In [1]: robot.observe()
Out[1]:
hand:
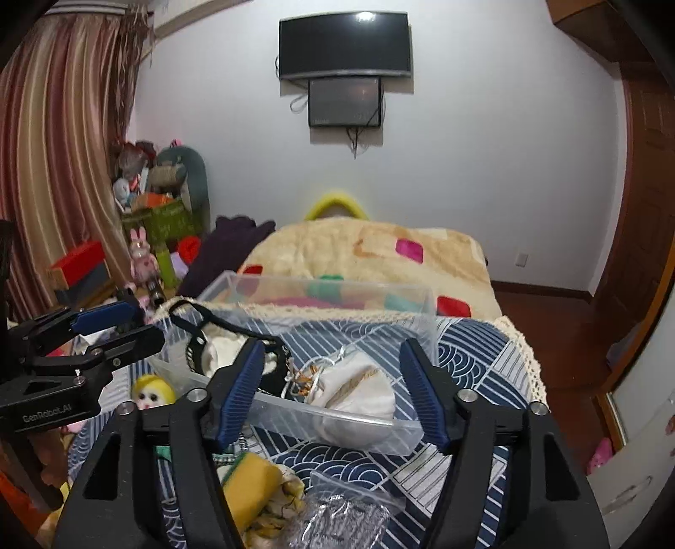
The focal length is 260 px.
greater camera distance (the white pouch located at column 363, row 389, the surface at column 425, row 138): the surface at column 425, row 138
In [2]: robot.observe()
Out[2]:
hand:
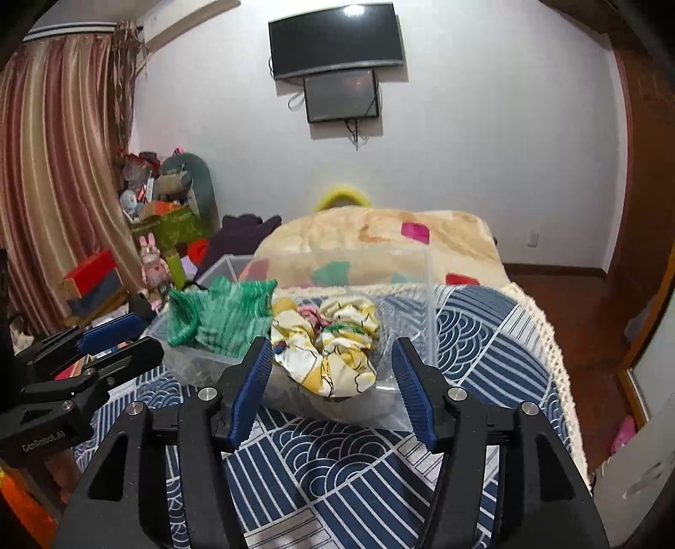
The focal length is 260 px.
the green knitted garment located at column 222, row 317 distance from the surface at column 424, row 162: 146 cm
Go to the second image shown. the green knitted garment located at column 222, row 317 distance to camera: 19 cm
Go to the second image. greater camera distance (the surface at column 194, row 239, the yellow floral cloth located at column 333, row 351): the surface at column 194, row 239
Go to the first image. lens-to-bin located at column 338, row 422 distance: 16 cm
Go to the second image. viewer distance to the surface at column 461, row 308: 25 cm
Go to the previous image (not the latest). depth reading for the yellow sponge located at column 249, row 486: 12 cm
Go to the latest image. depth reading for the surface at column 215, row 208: 172 cm
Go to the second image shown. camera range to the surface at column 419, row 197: 143 cm
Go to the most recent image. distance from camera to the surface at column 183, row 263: 110 cm
